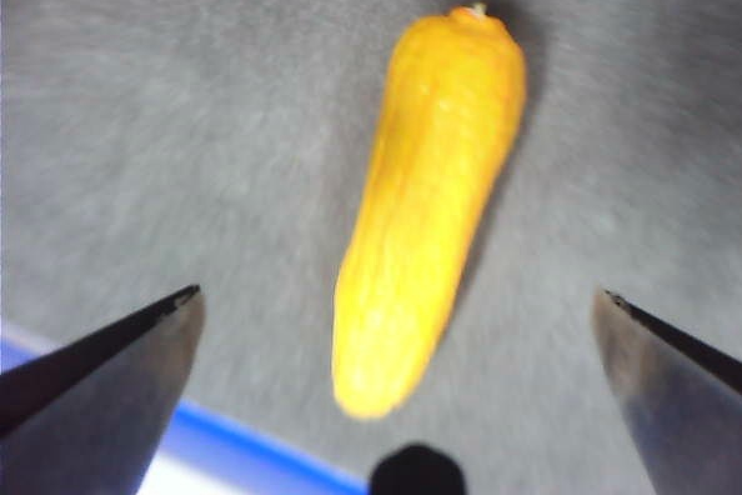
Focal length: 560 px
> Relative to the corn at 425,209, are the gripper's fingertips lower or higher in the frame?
Lower
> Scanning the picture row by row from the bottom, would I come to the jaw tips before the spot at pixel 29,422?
No
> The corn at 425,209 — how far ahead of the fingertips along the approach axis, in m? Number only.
0.038
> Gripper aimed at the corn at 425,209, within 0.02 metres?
Yes
